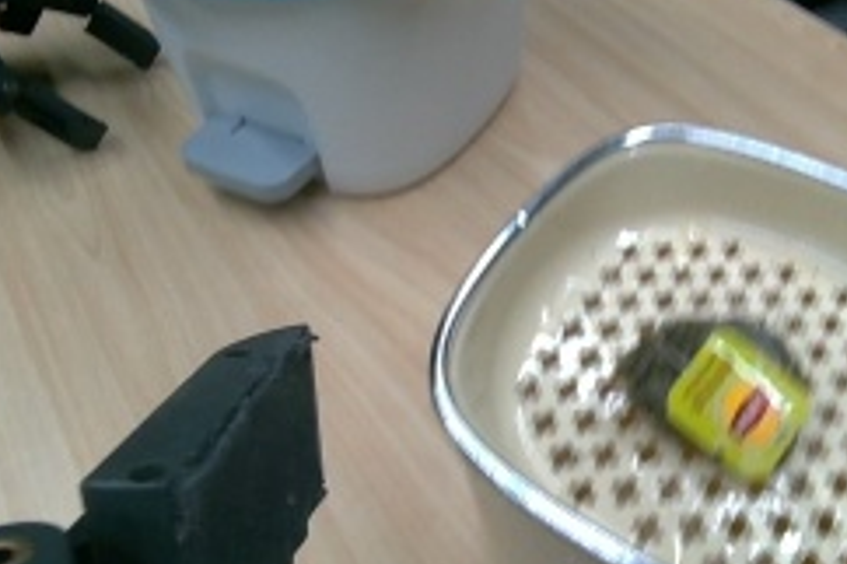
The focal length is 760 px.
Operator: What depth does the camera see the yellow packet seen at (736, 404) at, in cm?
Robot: Around 19.2 centimeters.
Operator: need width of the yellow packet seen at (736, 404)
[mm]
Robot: Around 32 millimeters.
